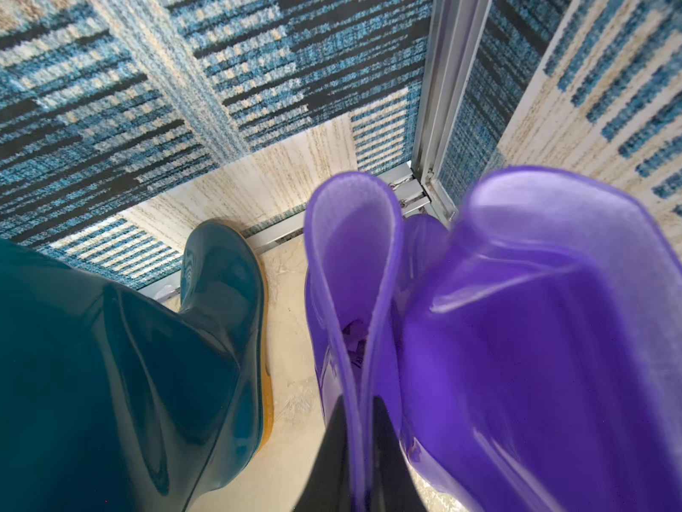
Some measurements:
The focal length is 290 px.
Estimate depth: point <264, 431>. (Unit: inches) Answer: Roughly 11.8 inches.
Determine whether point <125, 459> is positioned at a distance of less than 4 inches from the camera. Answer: no
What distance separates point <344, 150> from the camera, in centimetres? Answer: 35.3 centimetres or so.
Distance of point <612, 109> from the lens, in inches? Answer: Roughly 6.6 inches.
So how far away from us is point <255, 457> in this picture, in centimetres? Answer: It's about 31.0 centimetres away.
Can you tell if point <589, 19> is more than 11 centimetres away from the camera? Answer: yes
